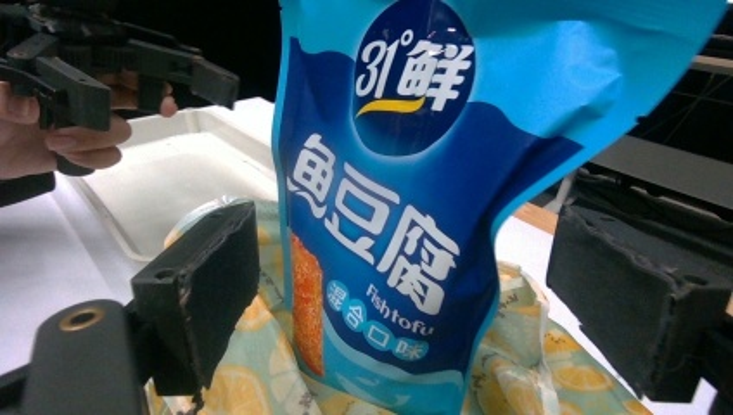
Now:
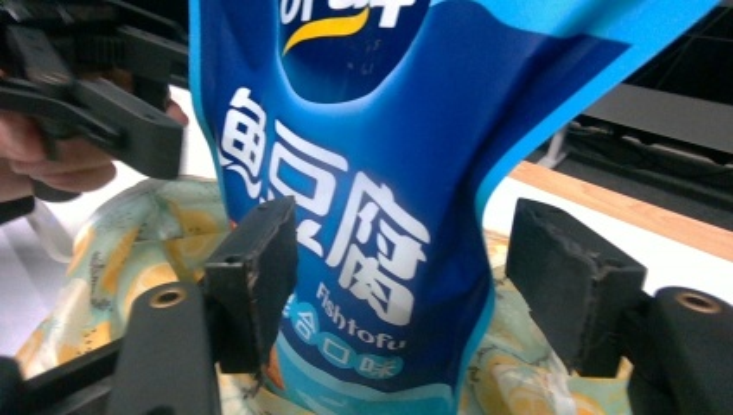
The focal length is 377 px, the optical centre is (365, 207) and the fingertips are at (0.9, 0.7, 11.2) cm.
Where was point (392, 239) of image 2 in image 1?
[432, 252]
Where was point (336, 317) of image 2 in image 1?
[382, 308]
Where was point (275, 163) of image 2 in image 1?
[342, 193]
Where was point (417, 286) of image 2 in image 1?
[447, 285]
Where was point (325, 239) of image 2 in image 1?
[377, 251]
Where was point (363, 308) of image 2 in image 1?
[406, 301]
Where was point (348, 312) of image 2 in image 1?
[393, 304]
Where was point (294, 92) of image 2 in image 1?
[363, 144]
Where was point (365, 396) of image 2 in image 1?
[395, 377]
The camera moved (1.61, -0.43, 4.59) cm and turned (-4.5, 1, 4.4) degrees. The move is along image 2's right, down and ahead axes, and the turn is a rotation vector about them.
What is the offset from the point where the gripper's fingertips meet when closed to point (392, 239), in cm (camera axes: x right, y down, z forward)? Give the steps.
In image 1: (432, 252)
Lens distortion: small
With the camera's turn undone = (432, 252) rotated by (4.5, -1, -4.4) degrees = (427, 217)
Parallax in x = 427 − 392 = 35 px
Pixels from centre = 427 − 365 = 62 px
Depth = (focal length × move right − pixels from centre × move ahead) ÷ parallax = (377 × 1.61 − 62 × 4.59) ÷ 35 = (606.97 − 284.58) ÷ 35 = 322.39 ÷ 35 = 9.2 cm
Right of the camera = (x − centre x) × depth ÷ focal length = (392 − 365) × 9.2 ÷ 377 = 0.7 cm
Down from the camera = (y − centre y) × depth ÷ focal length = (239 − 207) × 9.2 ÷ 377 = 0.8 cm
From the fingertips = (right, down, depth) − fingertips = (0.7, 0.8, 9.2) − (0.9, 0.7, 11.2) = (-0.2, 0.1, -2.0) cm
Between the fingers? yes
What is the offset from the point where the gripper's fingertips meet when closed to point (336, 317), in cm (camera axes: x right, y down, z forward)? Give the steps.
In image 1: (382, 308)
Lens distortion: small
With the camera's turn undone = (382, 308) rotated by (4.5, -1, -4.4) degrees = (382, 276)
Parallax in x = 382 − 336 = 46 px
Pixels from centre = 382 − 365 = 17 px
Depth = (focal length × move right − pixels from centre × move ahead) ÷ parallax = (377 × 1.61 − 17 × 4.59) ÷ 46 = (606.97 − 78.03) ÷ 46 = 528.94 ÷ 46 = 11.5 cm
Right of the camera = (x − centre x) × depth ÷ focal length = (336 − 365) × 11.5 ÷ 377 = -0.9 cm
Down from the camera = (y − centre y) × depth ÷ focal length = (317 − 207) × 11.5 ÷ 377 = 3.4 cm
From the fingertips = (right, down, depth) − fingertips = (-0.9, 3.4, 11.5) − (0.9, 0.7, 11.2) = (-1.8, 2.7, 0.3) cm
Between the fingers? no
